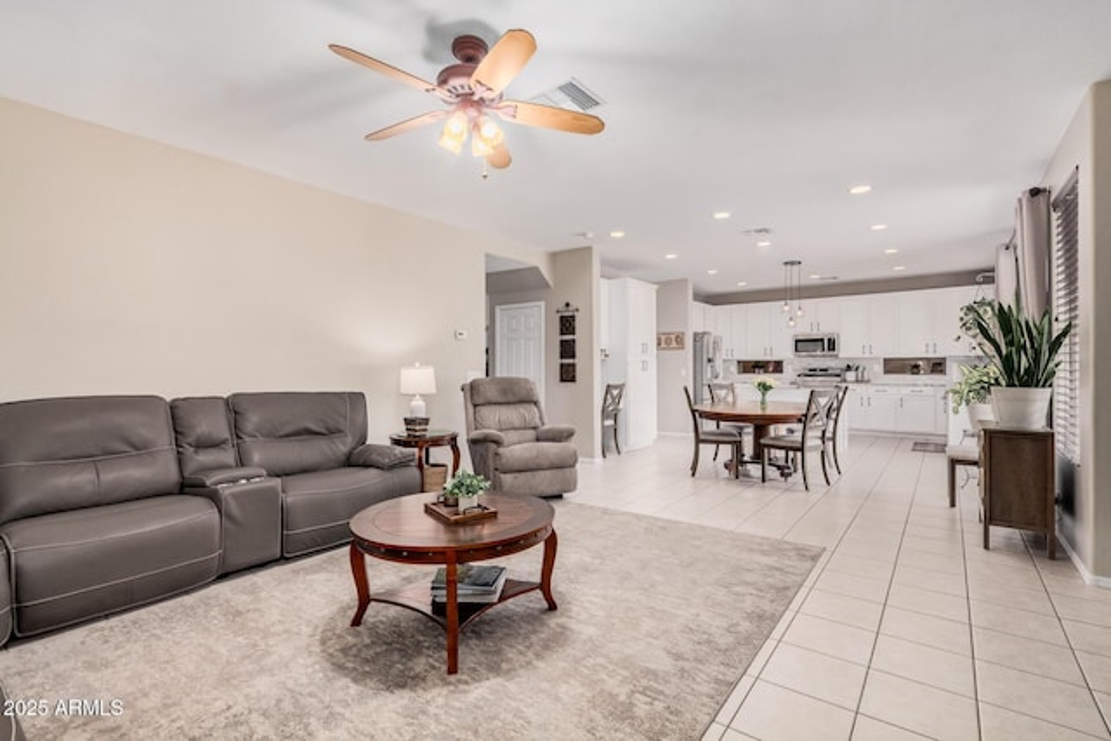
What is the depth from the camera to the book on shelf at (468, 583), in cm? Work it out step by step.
Edge pixels: (430, 583), (505, 583)
Physical span across the line of sight ≈ 33.7 cm
Span in the image = 505 - 430 = 75 px
Focal length ≈ 540 px
Depth = focal length · physical span / span in the image = 540 · 33.7 / 75 = 242.6 cm
